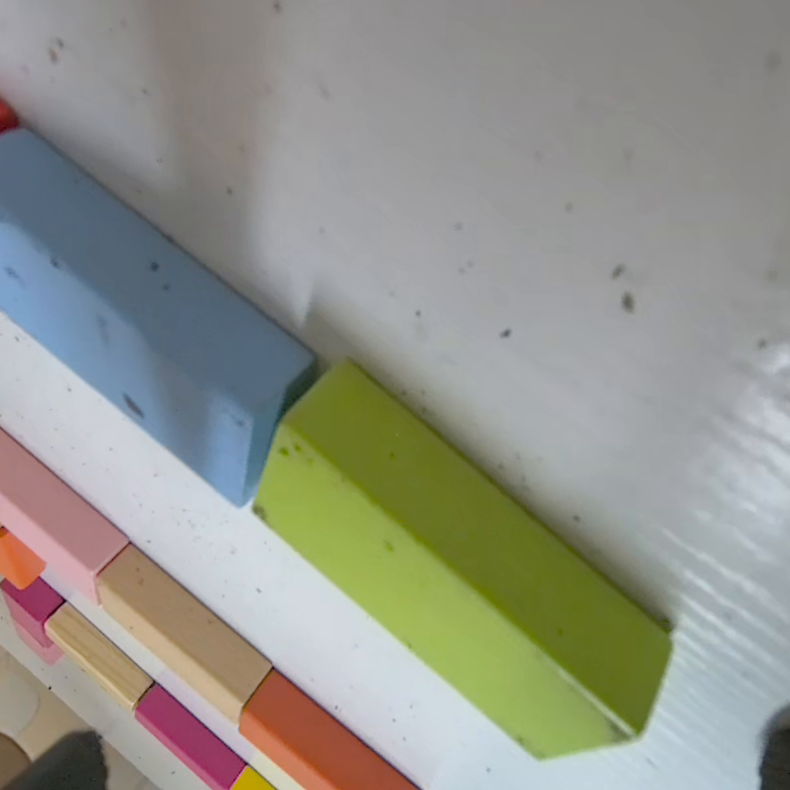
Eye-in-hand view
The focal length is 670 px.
Tell me the distance between the camera and the magenta block @ (x=166, y=717). Answer in centimetres. Return JSON. -> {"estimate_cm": 31.9}
Tell me the distance between the camera and the green block @ (x=397, y=518). Answer in centimetres. Return JSON. -> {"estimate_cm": 8.7}
Tell me the distance between the camera and the blue block @ (x=139, y=320). Answer in centimetres. Return JSON. -> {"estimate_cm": 9.4}
Estimate the physical length of the green block @ (x=397, y=518) from the picture. Answer in centimetres. Return JSON. -> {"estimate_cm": 5.9}
